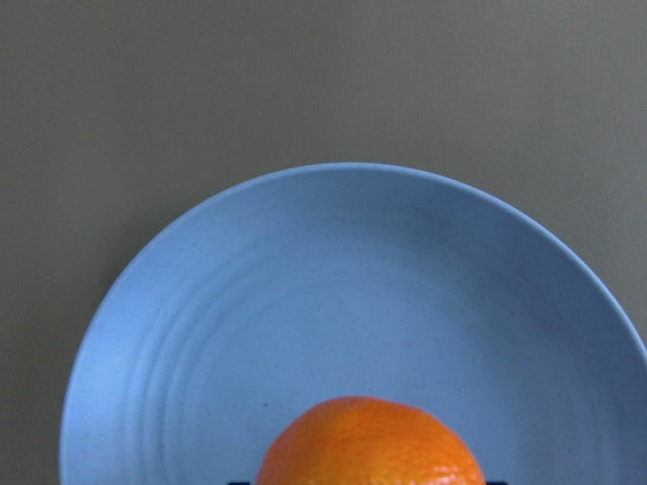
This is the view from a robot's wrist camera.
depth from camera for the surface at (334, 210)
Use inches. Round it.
I'd say 7 in.

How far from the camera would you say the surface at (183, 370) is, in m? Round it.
I'd estimate 0.20 m.

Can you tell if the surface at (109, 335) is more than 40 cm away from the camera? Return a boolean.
false

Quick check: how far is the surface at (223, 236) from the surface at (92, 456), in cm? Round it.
11 cm

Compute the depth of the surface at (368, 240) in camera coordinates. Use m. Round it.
It's roughly 0.19 m from the lens.

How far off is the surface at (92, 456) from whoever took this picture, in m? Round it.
0.19 m or so.

